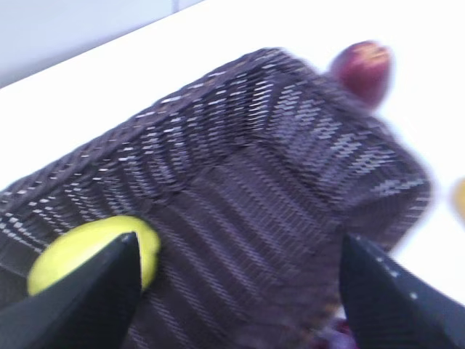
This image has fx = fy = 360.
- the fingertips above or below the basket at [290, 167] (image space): below
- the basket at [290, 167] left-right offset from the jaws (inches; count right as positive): 2
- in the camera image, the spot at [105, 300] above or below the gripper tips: below
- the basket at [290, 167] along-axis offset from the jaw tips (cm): 26
